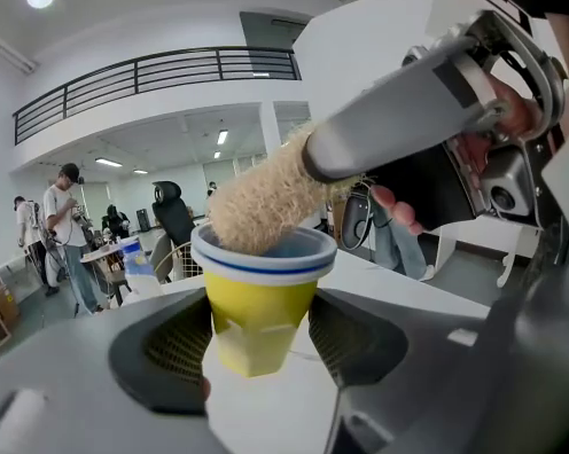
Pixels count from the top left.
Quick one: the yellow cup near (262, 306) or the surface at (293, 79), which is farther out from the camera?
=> surface at (293, 79)
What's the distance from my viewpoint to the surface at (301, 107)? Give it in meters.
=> 3.189
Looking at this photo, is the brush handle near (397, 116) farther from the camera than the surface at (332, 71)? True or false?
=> False
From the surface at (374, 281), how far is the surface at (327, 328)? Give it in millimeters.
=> 385
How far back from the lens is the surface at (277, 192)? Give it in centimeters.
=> 8.0
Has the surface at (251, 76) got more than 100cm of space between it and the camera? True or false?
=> True
